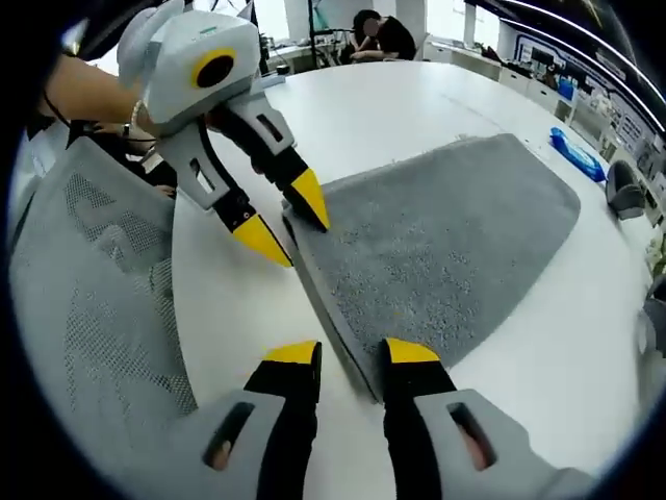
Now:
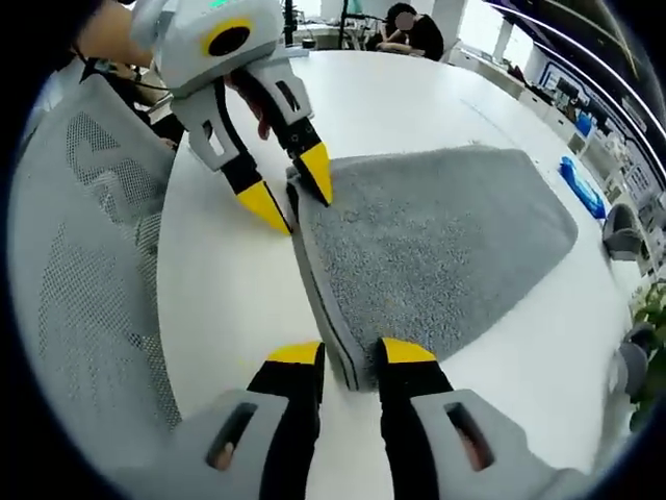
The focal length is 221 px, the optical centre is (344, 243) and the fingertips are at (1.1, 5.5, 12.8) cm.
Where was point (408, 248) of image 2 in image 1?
[409, 258]
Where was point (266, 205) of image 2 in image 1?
[264, 239]
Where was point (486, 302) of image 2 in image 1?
[496, 296]
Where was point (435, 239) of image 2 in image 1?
[435, 243]
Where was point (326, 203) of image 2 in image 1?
[323, 228]
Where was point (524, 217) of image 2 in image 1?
[523, 200]
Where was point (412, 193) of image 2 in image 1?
[407, 202]
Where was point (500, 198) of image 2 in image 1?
[495, 188]
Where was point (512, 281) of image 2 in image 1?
[520, 269]
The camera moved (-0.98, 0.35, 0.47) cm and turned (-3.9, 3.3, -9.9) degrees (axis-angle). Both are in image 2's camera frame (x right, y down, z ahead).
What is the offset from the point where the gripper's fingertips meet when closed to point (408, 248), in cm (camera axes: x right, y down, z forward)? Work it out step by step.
Match in image 1: (409, 258)
Lens distortion: small
Corrected for the turn = (409, 258) rotated by (3.9, -3.3, 9.9) degrees = (393, 253)
Shift in x = 393 − 408 = -15 px
Pixels from centre = 393 − 344 = 49 px
Depth = (focal length × move right − pixels from centre × move ahead) / shift = (221 × (-0.98) − 49 × 0.47) / (-15) = (-216.58 − 23.03) / (-15) = -239.61 / (-15) = 16.0 cm
Right of the camera ≈ 4.8 cm
Down from the camera ≈ 0.4 cm
From the fingertips = (right, down, depth) − fingertips = (4.8, 0.4, 16.0) − (1.1, 5.5, 12.8) = (3.7, -5.1, 3.2) cm
Would closing now pinch that exact spot? no
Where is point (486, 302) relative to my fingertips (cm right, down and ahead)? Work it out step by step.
Match in image 1: (496, 296)
Lens distortion: significant, but it mostly cancels in the depth
Corrected for the turn = (496, 296) rotated by (3.9, -3.3, 9.9) degrees = (466, 302)
Shift in x = 466 − 486 = -20 px
Pixels from centre = 466 − 344 = 122 px
Depth = (focal length × move right − pixels from centre × move ahead) / shift = (221 × (-0.98) − 122 × 0.47) / (-20) = (-216.58 − 57.34) / (-20) = -273.92 / (-20) = 13.7 cm
Right of the camera ≈ 10.7 cm
Down from the camera ≈ 4.5 cm
From the fingertips = (right, down, depth) − fingertips = (10.7, 4.5, 13.7) − (1.1, 5.5, 12.8) = (9.6, -1.0, 0.9) cm
Would closing now pinch that exact spot? no
